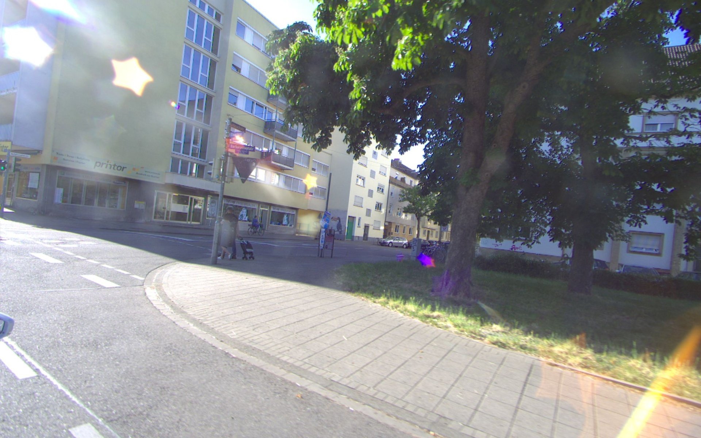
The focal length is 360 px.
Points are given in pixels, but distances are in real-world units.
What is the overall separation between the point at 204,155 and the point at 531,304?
30164 millimetres

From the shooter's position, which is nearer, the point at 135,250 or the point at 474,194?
the point at 474,194

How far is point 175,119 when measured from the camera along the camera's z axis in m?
29.4

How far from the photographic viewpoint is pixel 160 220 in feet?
95.0

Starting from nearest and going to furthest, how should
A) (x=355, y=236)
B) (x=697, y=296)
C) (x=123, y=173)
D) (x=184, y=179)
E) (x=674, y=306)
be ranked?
(x=674, y=306) → (x=697, y=296) → (x=123, y=173) → (x=184, y=179) → (x=355, y=236)

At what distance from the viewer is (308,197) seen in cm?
4603

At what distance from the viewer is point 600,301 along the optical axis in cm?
1150

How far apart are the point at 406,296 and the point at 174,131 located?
28150mm

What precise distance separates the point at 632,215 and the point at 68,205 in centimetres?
3076

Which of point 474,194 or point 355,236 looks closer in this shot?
point 474,194

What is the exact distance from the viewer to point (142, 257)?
10.2m

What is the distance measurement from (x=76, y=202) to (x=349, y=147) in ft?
73.9

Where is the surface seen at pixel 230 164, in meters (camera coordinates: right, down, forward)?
(-3.57, -1.82, 10.55)

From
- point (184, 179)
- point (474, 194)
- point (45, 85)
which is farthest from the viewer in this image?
point (184, 179)

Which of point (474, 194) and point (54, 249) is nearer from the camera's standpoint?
point (474, 194)

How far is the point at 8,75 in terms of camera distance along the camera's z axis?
21754mm

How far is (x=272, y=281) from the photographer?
316 inches

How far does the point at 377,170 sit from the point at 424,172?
129 feet

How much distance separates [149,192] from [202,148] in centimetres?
658

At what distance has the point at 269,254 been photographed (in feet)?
53.6

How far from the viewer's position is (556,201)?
43.4 feet

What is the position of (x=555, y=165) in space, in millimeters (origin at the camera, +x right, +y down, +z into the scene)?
(7526, -2251, 13337)

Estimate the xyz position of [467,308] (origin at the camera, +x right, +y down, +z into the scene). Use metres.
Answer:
(2.26, 1.50, 7.05)
